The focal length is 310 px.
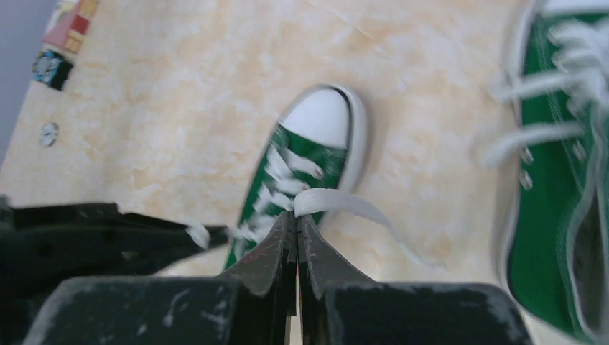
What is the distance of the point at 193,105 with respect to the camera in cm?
37.7

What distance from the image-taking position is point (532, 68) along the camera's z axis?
0.704 ft

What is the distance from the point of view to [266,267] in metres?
0.082

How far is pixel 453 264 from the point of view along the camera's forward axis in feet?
0.807

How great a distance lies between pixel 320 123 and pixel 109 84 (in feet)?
1.177

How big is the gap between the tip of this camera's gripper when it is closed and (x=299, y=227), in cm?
2.9

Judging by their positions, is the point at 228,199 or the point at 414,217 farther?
the point at 228,199

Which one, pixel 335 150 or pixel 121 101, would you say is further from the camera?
pixel 121 101

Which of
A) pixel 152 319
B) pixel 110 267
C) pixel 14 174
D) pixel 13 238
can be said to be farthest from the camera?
pixel 14 174

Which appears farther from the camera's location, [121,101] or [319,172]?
[121,101]

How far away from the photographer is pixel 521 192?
207 millimetres

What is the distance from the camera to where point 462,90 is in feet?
0.866

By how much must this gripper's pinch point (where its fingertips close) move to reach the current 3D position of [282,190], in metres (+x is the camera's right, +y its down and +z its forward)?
(-0.014, -0.008, 0.100)

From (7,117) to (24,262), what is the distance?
58.1cm

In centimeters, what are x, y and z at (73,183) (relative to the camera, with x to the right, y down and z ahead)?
(-33.1, 1.3, 43.9)

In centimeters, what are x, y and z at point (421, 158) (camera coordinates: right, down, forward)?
(10.1, -1.4, 26.8)

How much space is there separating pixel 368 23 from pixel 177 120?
0.247m

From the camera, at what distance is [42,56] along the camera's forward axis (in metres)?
0.489

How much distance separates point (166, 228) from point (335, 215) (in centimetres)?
14.4

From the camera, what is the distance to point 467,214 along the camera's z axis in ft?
0.814

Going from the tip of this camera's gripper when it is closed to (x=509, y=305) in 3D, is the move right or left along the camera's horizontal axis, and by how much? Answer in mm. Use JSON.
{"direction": "right", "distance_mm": 26}

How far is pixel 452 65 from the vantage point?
270 millimetres

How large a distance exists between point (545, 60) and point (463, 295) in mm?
245

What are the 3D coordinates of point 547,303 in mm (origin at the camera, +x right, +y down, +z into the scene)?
(139, 74, 176)

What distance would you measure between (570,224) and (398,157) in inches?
5.09

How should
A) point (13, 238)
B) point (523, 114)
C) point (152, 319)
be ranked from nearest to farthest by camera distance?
point (152, 319)
point (13, 238)
point (523, 114)

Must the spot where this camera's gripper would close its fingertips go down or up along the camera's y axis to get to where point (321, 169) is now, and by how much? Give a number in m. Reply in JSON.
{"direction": "up", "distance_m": 0.025}
